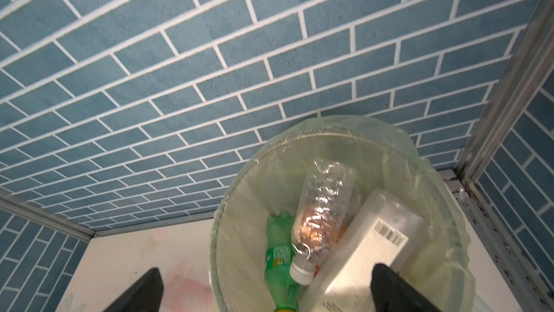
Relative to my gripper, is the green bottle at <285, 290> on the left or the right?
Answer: right
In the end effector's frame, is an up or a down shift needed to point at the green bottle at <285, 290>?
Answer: down
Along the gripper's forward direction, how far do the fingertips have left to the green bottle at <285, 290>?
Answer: roughly 123 millimeters
